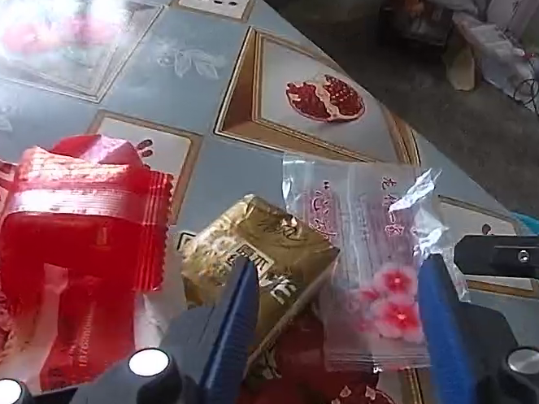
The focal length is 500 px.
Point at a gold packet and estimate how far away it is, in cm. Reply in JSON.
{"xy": [291, 255], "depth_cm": 21.4}
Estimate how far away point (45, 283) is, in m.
0.178
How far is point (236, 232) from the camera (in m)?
0.215
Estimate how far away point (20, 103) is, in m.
0.262
